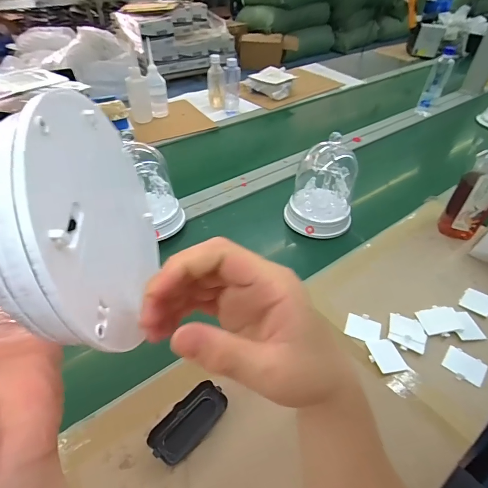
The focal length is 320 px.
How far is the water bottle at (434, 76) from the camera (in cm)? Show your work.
Edges: (453, 45), (420, 115)
Actual size ≈ 27.0 cm
Size in pixels = √((453 − 420)² + (115 − 45)²) = 77 px
Depth = focal length × actual size / size in pixels = 320 × 27.0 / 77 = 112.2 cm
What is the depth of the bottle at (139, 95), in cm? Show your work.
Edges: (133, 66), (143, 124)
Actual size ≈ 19.8 cm
Size in pixels = √((143 − 133)² + (124 − 66)²) = 59 px
Depth = focal length × actual size / size in pixels = 320 × 19.8 / 59 = 107.4 cm
